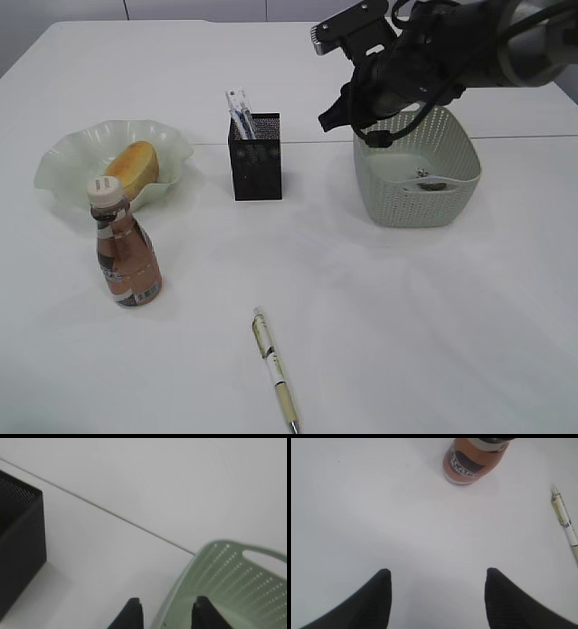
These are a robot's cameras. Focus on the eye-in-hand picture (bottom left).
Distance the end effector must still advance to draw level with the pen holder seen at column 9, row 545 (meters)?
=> 0.072 m
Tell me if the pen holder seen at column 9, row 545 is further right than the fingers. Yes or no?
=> no
